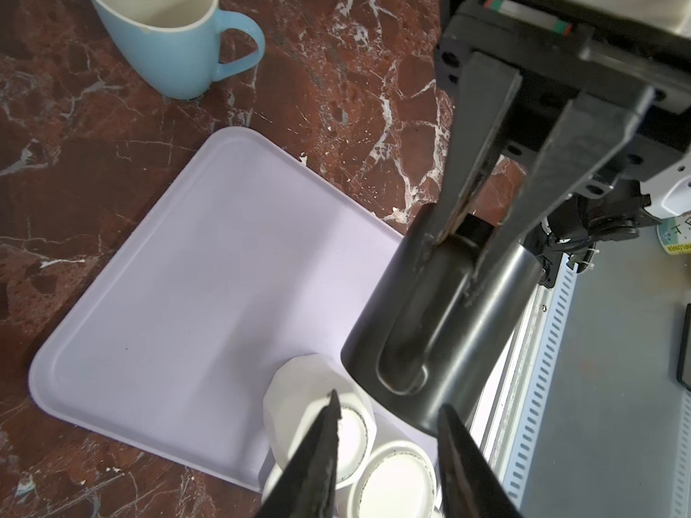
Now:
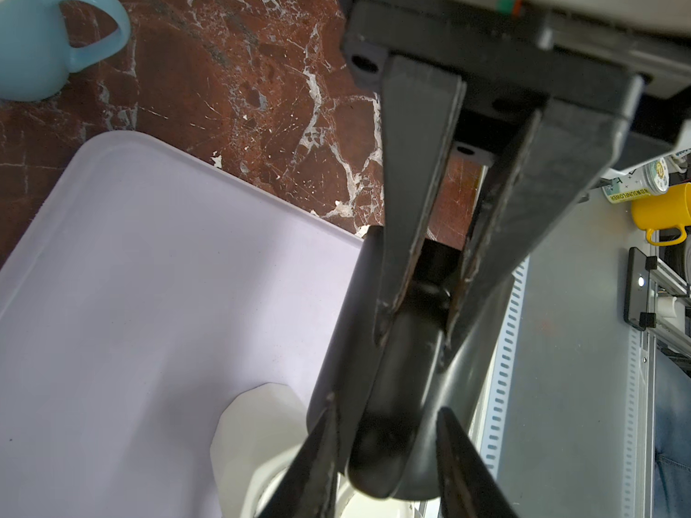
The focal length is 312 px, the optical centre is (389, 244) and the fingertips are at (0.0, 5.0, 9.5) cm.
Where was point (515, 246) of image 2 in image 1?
[542, 201]
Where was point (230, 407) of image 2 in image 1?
[284, 366]
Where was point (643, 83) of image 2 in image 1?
[655, 92]
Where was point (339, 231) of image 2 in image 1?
[393, 232]
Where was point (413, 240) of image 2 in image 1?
[463, 187]
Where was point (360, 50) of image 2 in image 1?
[450, 48]
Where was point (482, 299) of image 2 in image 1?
[510, 244]
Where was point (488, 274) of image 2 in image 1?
[516, 221]
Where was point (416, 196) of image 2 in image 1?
[470, 152]
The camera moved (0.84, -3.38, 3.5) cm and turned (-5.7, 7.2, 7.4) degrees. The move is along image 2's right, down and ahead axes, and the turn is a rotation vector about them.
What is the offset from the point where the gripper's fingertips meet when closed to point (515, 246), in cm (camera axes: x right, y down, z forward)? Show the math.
In image 1: (542, 201)
Lens distortion: small
Without the rotation = (542, 201) rotated by (5.7, -7.2, -7.4) degrees = (490, 155)
Parallax in y = 155 - 246 = -91 px
Pixels from centre = 155 - 244 = -89 px
Depth = (focal length × move down - pixels from centre × move ahead) / parallax = (312 × (-3.38) - (-89) × 3.5) / (-91) = (-1054.56 - (-311.5)) / (-91) = -743.06 / (-91) = 8.2 cm
Right of the camera = (x - centre x) × depth / focal length = (515 - 389) × 8.2 / 312 = 3.3 cm
Down from the camera = (y - centre y) × depth / focal length = (246 - 244) × 8.2 / 312 = 0.1 cm
Offset = (right, down, depth) - fingertips = (3.3, 0.1, 8.2) - (0.0, 5.0, 9.5) = (3.3, -4.9, -1.3) cm
Is that point where the fingertips would close? no
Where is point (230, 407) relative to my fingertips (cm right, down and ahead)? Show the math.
In image 1: (284, 366)
Lens distortion: small
Without the rotation = (284, 366) rotated by (5.7, -7.2, -7.4) degrees = (258, 351)
Parallax in y = 351 - 407 = -56 px
Pixels from centre = 351 - 244 = 107 px
Depth = (focal length × move down - pixels from centre × move ahead) / parallax = (312 × (-3.38) - 107 × 3.5) / (-56) = (-1054.56 - 374.5) / (-56) = -1429.06 / (-56) = 25.5 cm
Right of the camera ≈ -13.0 cm
Down from the camera ≈ 12.4 cm
Offset = (right, down, depth) - fingertips = (-13.0, 12.4, 25.5) - (0.0, 5.0, 9.5) = (-13.0, 7.4, 16.0) cm
Is that point where the fingertips would close? no
